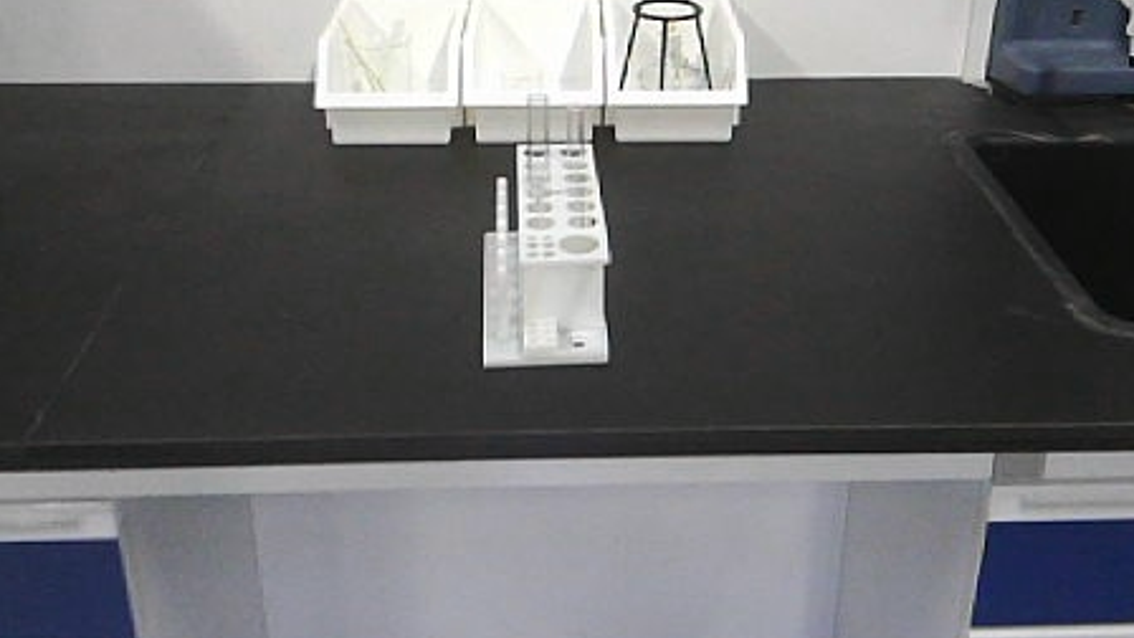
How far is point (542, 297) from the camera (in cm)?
100.8
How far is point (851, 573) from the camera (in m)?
1.439
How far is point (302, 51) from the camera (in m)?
1.546
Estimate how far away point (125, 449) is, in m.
0.917
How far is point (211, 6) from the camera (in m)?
1.528
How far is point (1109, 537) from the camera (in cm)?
99.9
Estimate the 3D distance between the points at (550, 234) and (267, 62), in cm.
71.2
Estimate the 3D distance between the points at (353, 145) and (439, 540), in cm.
45.6
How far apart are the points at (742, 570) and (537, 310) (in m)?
0.583
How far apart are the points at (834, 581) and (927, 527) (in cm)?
34.9
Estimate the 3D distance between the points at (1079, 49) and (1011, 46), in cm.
8.4
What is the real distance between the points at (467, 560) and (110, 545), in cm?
51.8
